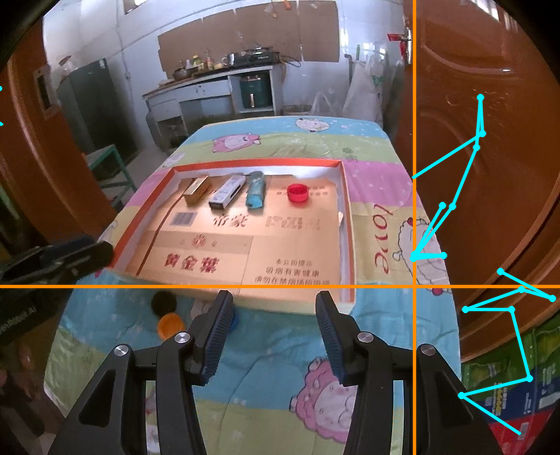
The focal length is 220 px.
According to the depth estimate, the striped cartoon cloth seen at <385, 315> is 18.6 cm from the camera.
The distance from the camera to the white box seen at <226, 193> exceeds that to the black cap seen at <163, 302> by 9.7 cm.
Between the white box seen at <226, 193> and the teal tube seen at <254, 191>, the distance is 4.2 cm.
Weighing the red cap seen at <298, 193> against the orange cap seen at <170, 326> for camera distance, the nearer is the orange cap.
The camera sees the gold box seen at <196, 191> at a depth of 31.9 cm.
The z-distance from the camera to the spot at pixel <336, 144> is 41.8 cm.
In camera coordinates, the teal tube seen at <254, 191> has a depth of 29.9 cm.
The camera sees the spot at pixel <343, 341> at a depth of 7.5 cm.
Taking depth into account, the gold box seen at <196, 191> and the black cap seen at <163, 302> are 18.2 cm apart.
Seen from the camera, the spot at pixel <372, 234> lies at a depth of 25.3 cm.
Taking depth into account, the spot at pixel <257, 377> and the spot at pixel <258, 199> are 21.5 cm apart.
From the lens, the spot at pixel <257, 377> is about 16.3 cm away.
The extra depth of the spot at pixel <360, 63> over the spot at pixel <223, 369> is 87.6 cm.
